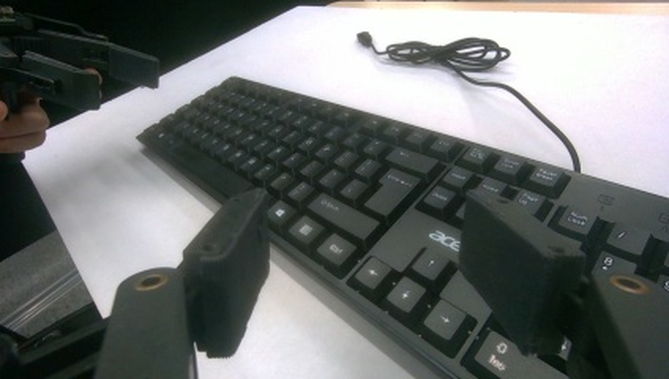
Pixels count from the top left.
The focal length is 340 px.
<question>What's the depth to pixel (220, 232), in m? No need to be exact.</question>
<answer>0.07 m</answer>
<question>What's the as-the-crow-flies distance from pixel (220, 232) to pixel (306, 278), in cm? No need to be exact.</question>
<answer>12 cm</answer>
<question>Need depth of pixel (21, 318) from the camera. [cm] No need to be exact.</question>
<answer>107 cm</answer>
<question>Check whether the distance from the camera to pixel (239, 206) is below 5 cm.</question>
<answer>no</answer>
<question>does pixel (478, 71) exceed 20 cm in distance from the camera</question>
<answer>yes</answer>
